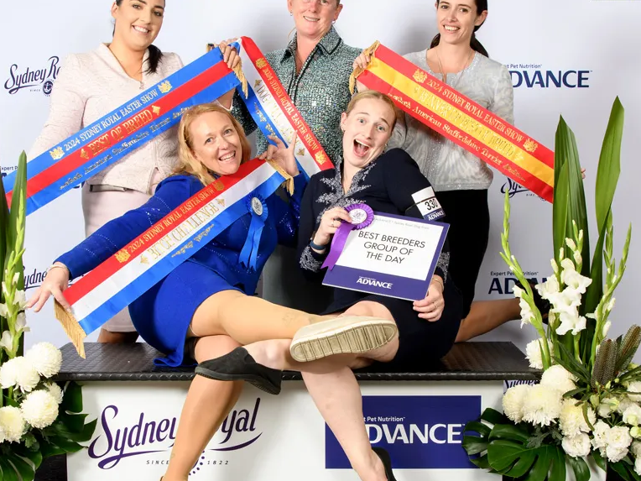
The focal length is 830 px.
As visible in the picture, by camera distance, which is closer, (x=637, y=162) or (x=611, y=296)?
(x=611, y=296)

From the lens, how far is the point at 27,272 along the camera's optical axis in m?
3.63

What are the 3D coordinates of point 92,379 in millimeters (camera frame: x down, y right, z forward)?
(394, -644, 2338)

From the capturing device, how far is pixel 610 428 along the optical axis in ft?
7.37

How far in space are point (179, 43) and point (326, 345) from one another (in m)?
1.99

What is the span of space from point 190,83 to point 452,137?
910 millimetres

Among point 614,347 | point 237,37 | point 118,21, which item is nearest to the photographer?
point 614,347

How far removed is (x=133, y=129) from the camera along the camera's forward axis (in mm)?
2816

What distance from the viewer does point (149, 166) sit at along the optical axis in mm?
2912

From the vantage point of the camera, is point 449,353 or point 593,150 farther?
point 593,150

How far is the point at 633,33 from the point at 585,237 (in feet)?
5.04

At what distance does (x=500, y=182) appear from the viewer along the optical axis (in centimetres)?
362

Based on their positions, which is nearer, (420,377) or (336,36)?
(420,377)

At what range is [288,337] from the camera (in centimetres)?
218

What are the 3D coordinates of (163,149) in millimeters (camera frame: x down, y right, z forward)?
(-322, -558, 2936)

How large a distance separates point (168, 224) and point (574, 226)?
3.89 ft

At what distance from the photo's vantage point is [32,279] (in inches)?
143

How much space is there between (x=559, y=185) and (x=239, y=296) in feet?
3.10

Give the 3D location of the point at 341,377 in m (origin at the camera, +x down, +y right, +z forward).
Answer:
(0.35, 0.05, 2.11)

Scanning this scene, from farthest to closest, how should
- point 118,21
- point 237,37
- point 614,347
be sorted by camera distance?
point 237,37
point 118,21
point 614,347

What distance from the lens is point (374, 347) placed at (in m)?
2.04

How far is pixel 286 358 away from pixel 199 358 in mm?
347

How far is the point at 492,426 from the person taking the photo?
2.35 meters
